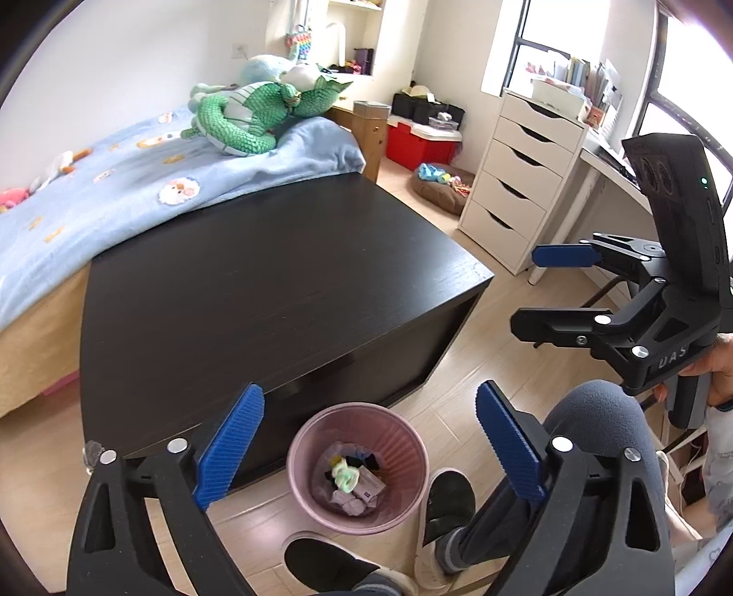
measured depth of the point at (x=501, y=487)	29 centimetres
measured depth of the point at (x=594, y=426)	17 centimetres
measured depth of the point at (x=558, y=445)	7 centimetres
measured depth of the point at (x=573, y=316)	11 centimetres
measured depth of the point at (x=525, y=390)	72 centimetres
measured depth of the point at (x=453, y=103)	139 centimetres
